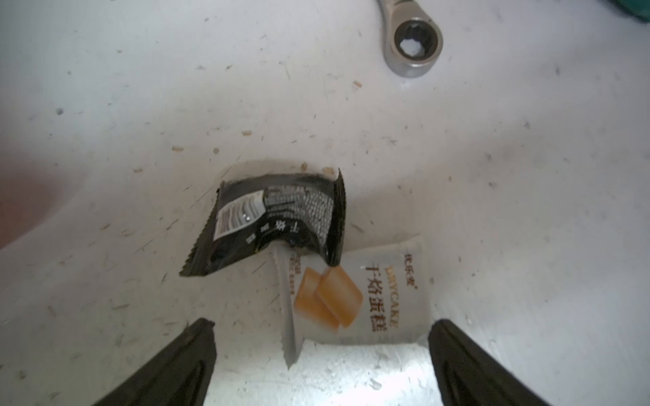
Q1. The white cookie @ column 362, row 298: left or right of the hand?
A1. Right.

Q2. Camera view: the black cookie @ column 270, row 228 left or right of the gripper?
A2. Left.

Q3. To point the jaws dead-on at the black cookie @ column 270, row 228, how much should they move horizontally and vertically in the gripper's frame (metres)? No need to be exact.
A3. Left 0.03 metres / up 0.03 metres.

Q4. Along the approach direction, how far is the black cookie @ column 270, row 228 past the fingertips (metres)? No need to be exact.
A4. Roughly 0.03 metres.

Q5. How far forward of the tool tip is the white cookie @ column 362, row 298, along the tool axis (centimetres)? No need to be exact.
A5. Roughly 2 centimetres.

